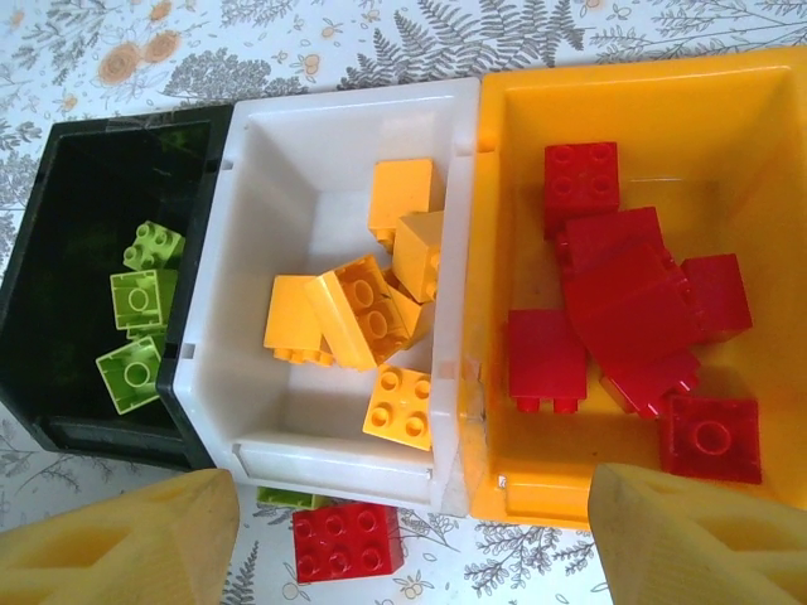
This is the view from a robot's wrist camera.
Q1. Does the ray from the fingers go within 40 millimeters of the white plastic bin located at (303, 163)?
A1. No

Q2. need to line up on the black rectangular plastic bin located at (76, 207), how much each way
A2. 189 millimeters left, then 3 millimeters up

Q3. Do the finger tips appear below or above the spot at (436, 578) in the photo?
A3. Above

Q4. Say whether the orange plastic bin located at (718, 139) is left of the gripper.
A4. No

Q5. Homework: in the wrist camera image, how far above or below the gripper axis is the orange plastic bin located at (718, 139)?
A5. 47 millimeters up

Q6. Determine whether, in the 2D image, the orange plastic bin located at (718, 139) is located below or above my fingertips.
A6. Above

